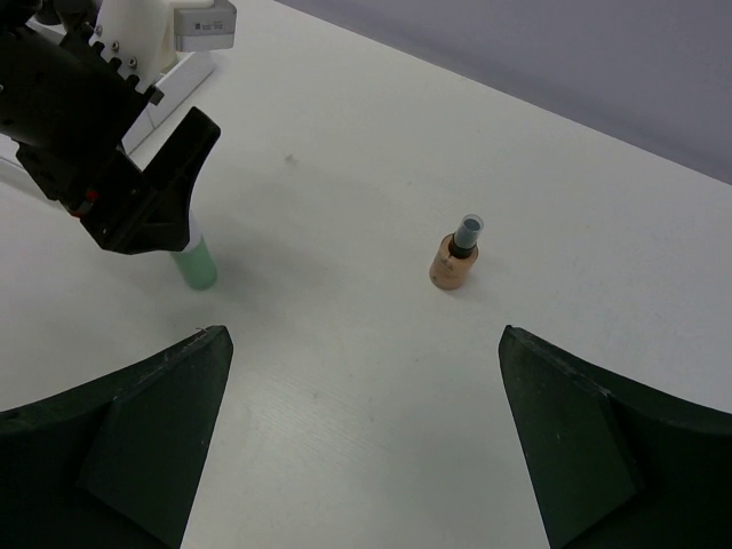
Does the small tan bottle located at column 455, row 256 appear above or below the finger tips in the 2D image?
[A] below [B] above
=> [B]
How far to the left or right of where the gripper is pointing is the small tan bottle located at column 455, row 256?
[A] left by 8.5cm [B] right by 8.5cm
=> [B]
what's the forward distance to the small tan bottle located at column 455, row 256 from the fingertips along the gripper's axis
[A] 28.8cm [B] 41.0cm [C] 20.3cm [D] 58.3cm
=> [C]
